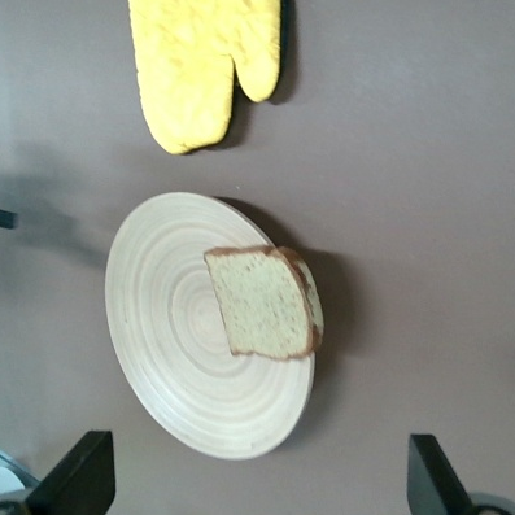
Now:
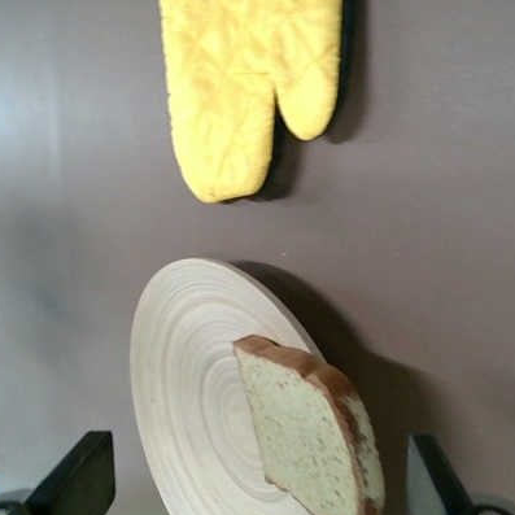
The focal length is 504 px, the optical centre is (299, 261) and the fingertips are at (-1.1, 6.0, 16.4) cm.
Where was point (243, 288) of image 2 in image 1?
[211, 209]
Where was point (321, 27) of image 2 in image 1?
[267, 25]
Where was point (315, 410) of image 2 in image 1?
[277, 275]
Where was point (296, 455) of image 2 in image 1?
[260, 318]
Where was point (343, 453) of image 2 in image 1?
[297, 297]
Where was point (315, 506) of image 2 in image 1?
[276, 349]
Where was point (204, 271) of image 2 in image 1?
[177, 202]
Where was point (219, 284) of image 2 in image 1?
[190, 211]
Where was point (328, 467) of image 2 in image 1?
[286, 313]
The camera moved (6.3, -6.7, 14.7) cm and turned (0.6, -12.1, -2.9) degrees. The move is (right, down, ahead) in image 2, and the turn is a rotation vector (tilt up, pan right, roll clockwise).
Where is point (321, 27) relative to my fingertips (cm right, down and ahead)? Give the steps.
Same point in image 1: (267, 25)
Lens distortion: small
Corrected for the turn = (267, 25) rotated by (-0.6, 12.1, 2.9) degrees = (386, 30)
Parallax in x = 386 - 321 = 65 px
Pixels from centre = 386 - 299 = 87 px
Depth = (focal length * move right - pixels from centre * move ahead) / parallax = (504 * 6.3 - 87 * 14.7) / 65 = (3175.2 - 1278.9) / 65 = 1896.3 / 65 = 29.2 cm
Right of the camera = (x - centre x) * depth / focal length = (321 - 299) * 29.2 / 504 = 1.3 cm
Down from the camera = (y - centre y) * depth / focal length = (27 - 261) * 29.2 / 504 = -13.6 cm
From the fingertips = (right, down, depth) - fingertips = (1.3, -13.6, 29.2) - (-1.1, 6.0, 16.4) = (2.4, -19.6, 12.8) cm
Is that point where the fingertips would close? no
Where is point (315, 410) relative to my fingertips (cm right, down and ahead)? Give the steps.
Same point in image 1: (277, 275)
Lens distortion: small
Corrected for the turn = (277, 275) rotated by (-0.6, 12.1, 2.9) degrees = (383, 282)
Parallax in y = 282 - 410 = -128 px
Pixels from centre = 282 - 261 = 21 px
Depth = (focal length * move down - pixels from centre * move ahead) / parallax = (504 * (-6.7) - 21 * 14.7) / (-128) = (-3376.8 - 308.7) / (-128) = -3685.5 / (-128) = 28.8 cm
Right of the camera = (x - centre x) * depth / focal length = (315 - 299) * 28.8 / 504 = 0.9 cm
Down from the camera = (y - centre y) * depth / focal length = (410 - 261) * 28.8 / 504 = 8.5 cm
From the fingertips = (right, down, depth) - fingertips = (0.9, 8.5, 28.8) - (-1.1, 6.0, 16.4) = (2.0, 2.5, 12.4) cm
Is that point where the fingertips would close? no
